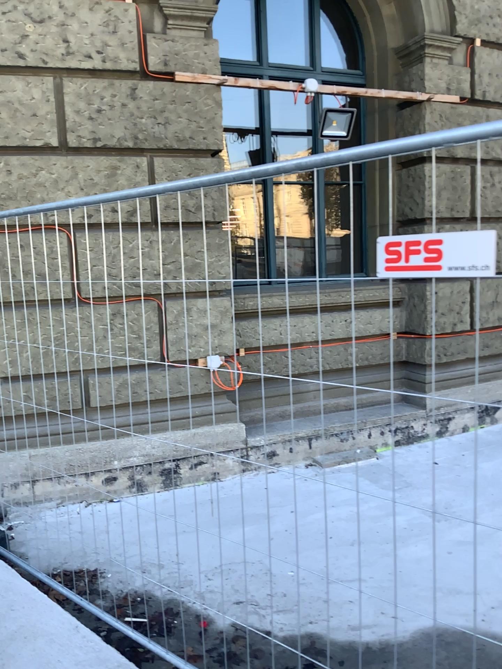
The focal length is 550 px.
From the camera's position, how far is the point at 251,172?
1.59 meters

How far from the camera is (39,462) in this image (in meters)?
3.81

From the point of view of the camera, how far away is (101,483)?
3926 mm

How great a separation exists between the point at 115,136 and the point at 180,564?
280cm

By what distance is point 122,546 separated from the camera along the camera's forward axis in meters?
3.30

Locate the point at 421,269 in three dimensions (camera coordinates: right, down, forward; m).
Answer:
(0.40, -0.14, 1.31)

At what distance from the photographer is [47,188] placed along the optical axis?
3717mm

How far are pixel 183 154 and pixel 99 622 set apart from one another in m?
2.95

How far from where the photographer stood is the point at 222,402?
4258mm

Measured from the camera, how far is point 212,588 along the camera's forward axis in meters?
2.92

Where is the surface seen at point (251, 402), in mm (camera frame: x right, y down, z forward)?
(9, 626, 4594)

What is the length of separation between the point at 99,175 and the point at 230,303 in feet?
5.93

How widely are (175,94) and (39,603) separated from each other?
3213 millimetres

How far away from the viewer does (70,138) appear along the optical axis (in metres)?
3.74

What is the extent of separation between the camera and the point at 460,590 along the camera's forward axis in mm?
2750

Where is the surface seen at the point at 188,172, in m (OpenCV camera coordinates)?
(-0.44, -1.11, 3.96)

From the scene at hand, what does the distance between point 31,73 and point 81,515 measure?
2.89 m
